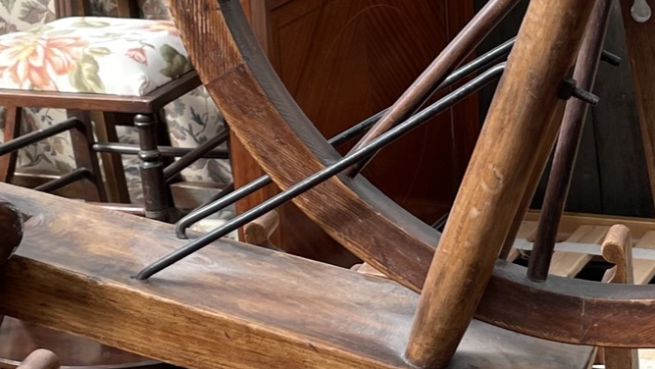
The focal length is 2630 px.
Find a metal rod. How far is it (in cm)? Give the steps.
Pixel: (326, 173)
Edge pixels: (138, 278), (502, 72)
Span in pixels = sqrt((502 - 138)^2 + (278 - 72)^2) = 418 px
True span: about 27.8 cm
Distance = focal length * true span / span in pixels = 2630 * 27.8 / 418 = 174.9 cm
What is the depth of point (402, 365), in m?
1.764
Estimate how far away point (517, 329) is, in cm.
178.9
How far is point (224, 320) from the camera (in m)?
1.783
